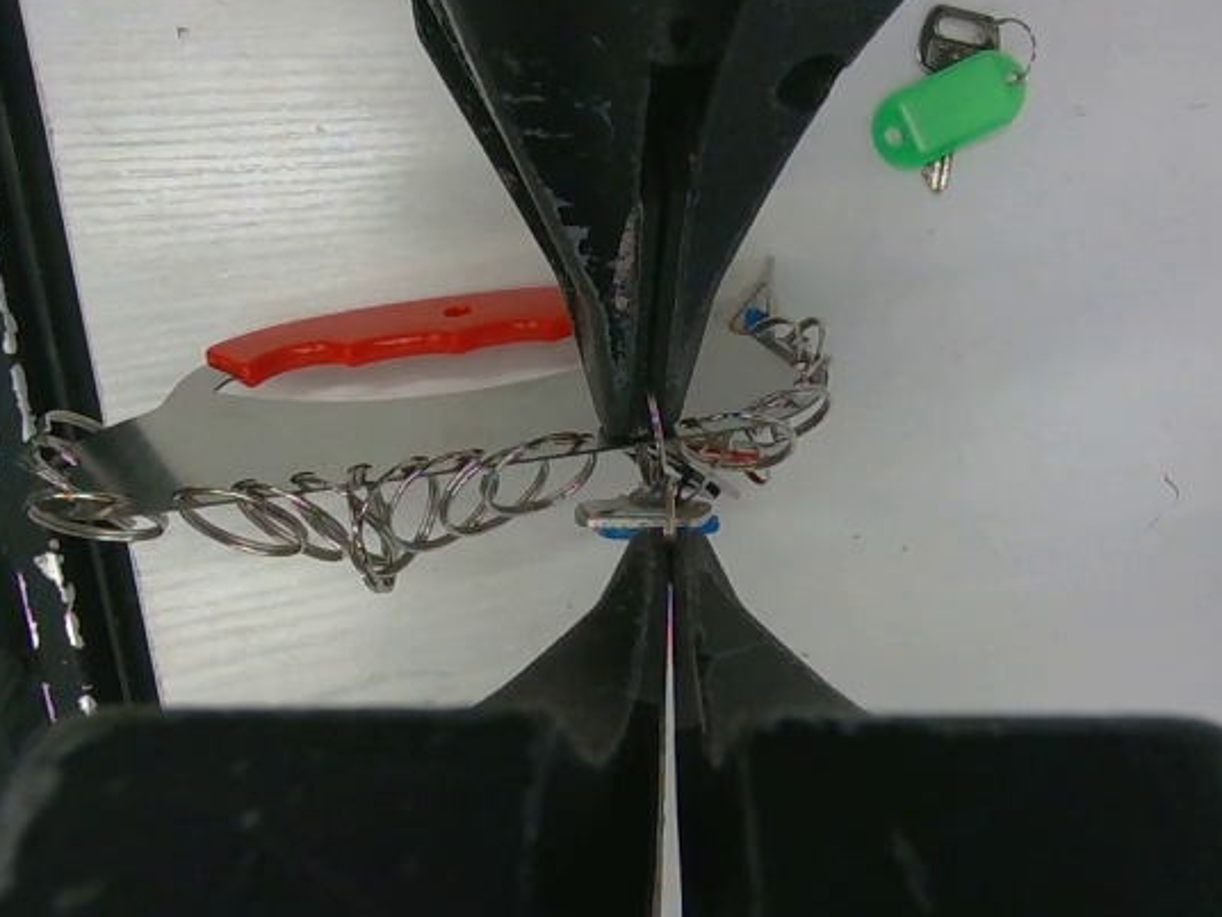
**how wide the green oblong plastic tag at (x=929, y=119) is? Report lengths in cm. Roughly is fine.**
2 cm

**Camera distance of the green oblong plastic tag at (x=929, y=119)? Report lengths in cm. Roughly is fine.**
25 cm

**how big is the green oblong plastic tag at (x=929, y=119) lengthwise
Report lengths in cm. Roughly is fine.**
5 cm

